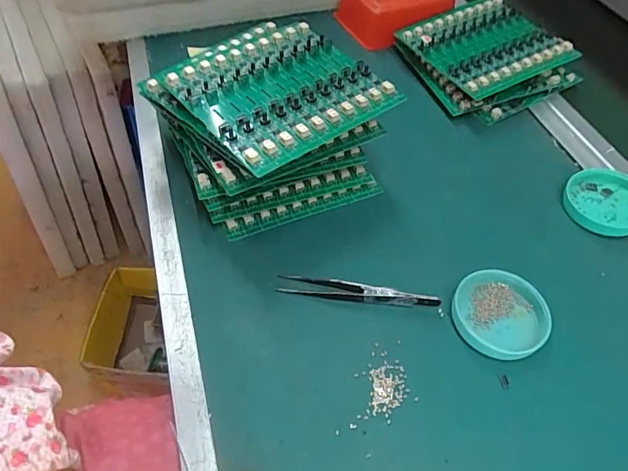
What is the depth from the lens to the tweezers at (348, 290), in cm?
33.5
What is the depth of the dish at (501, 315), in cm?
32.4
